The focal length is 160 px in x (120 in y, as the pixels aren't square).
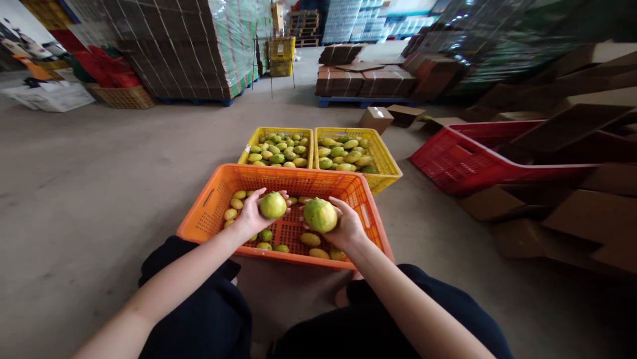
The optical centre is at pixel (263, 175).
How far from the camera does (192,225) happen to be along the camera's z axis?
54.0 cm

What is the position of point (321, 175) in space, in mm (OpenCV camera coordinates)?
(239, -1, 653)

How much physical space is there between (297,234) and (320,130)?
0.79 meters

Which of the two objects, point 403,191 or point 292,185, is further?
point 403,191

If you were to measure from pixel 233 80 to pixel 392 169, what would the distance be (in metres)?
1.88

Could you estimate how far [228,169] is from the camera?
709 mm

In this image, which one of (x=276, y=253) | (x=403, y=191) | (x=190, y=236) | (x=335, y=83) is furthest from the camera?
(x=335, y=83)

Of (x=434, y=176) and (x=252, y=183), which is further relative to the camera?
(x=434, y=176)

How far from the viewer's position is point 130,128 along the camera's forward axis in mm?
1660

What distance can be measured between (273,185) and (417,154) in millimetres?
1088

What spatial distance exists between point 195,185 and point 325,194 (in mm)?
774

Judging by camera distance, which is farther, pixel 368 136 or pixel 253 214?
pixel 368 136

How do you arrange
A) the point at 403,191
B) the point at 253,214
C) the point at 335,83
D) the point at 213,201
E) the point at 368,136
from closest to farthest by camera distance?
1. the point at 253,214
2. the point at 213,201
3. the point at 403,191
4. the point at 368,136
5. the point at 335,83

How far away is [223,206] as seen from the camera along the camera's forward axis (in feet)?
2.51

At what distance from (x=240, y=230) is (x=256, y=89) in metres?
2.63

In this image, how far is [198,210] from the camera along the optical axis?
566 mm

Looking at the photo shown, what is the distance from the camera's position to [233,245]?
0.28 meters

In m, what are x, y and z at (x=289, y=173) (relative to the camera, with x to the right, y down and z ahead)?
(0.110, -0.015, 0.670)

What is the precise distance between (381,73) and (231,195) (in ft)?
6.73

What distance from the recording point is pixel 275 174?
0.69m

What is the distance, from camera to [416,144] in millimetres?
1446

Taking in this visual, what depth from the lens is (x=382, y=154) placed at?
2.690 feet

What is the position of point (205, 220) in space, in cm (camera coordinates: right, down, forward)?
(-23.0, 23.7, 62.3)
